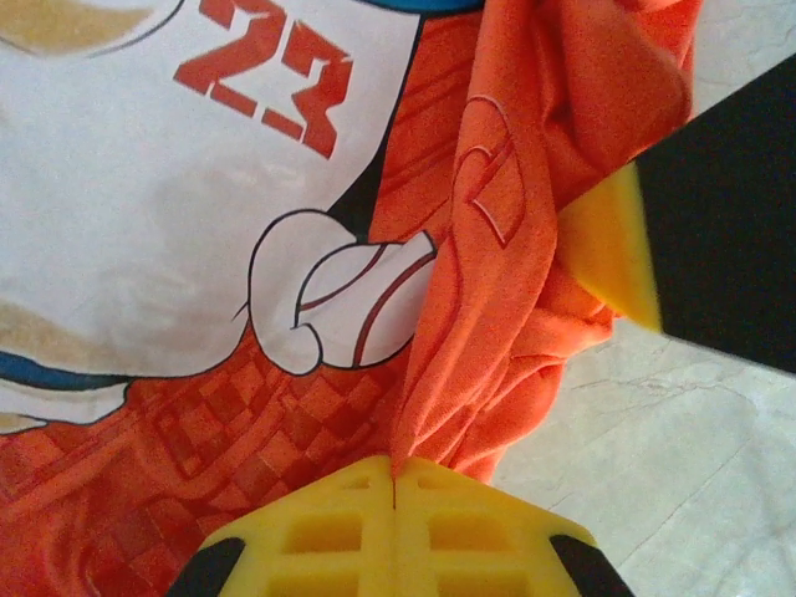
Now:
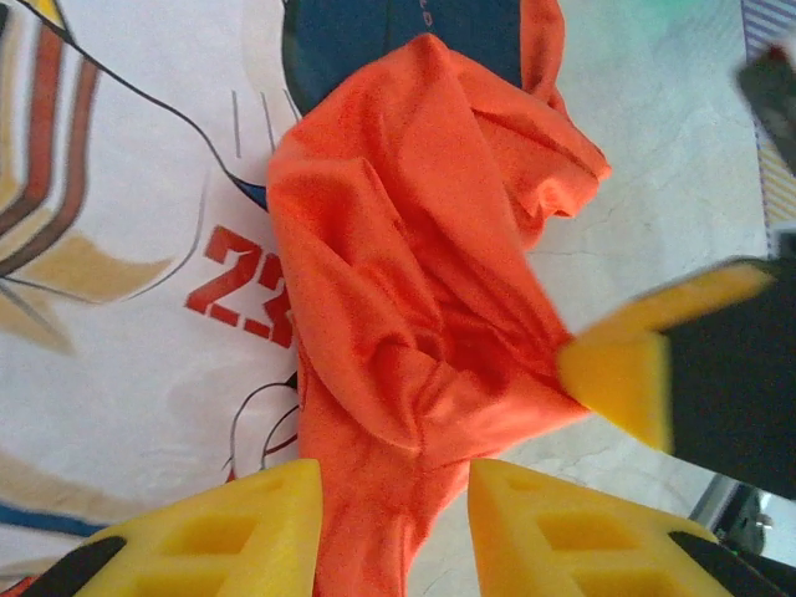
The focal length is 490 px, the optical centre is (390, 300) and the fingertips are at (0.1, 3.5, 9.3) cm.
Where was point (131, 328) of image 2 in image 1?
[93, 102]
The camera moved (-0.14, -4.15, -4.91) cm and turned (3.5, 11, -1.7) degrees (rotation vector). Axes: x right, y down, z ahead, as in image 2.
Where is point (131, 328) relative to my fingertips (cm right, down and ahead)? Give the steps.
In image 1: (93, 102)
Lens distortion: small
Corrected for the turn = (93, 102) rotated by (-3.5, -11, 1.7) degrees = (-37, 98)
Parallax in y = 98 - 328 = -230 px
Pixels from centre = 98 - 300 = -202 px
Depth = (focal length * move down - pixels from centre * move ahead) / parallax = (490 * (-4.15) - (-202) * (-4.91)) / (-230) = (-2033.5 - 991.82) / (-230) = -3025.32 / (-230) = 13.2 cm
Right of the camera = (x - centre x) * depth / focal length = (131 - 390) * 13.2 / 490 = -7.0 cm
Down from the camera = (y - centre y) * depth / focal length = (328 - 300) * 13.2 / 490 = 0.8 cm
Offset = (right, down, depth) - fingertips = (-7.0, 0.8, 13.2) - (0.1, 3.5, 9.3) = (-7.1, -2.7, 3.9) cm
Between the fingers? no
